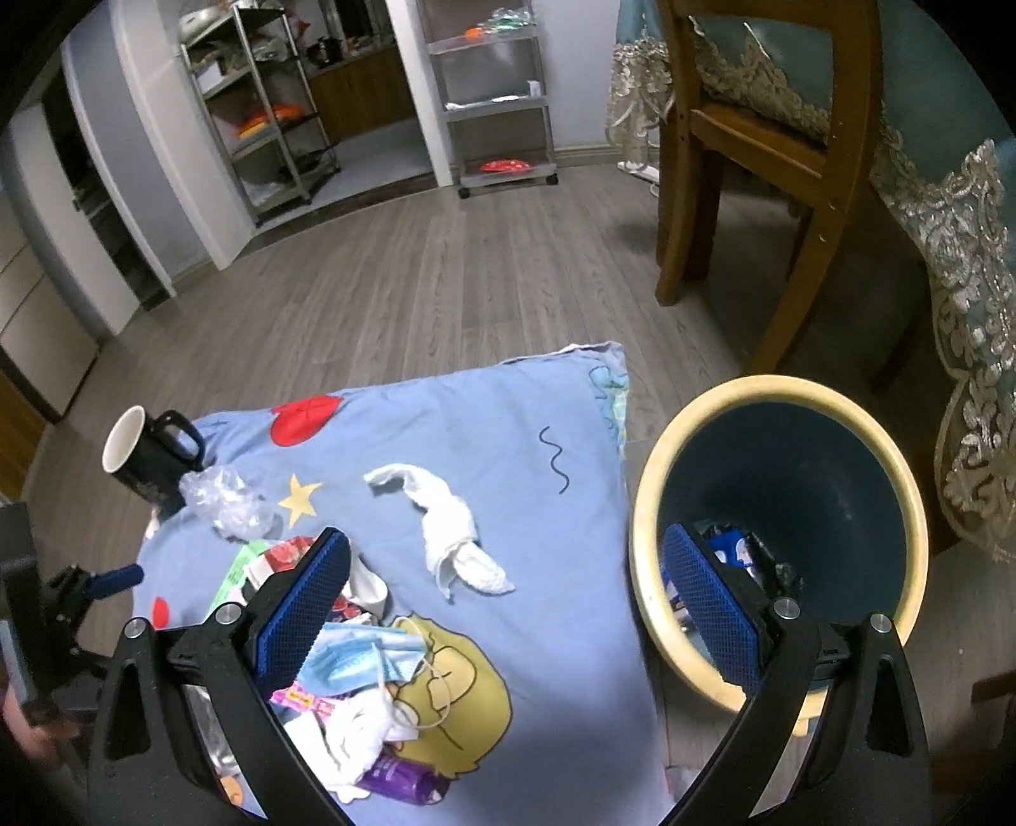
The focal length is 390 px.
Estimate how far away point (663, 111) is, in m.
0.48
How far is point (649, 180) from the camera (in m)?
1.10
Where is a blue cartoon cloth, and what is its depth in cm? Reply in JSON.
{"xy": [548, 732], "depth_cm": 18.2}
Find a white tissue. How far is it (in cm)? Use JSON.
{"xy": [449, 528], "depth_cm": 24.7}
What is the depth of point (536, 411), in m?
0.32
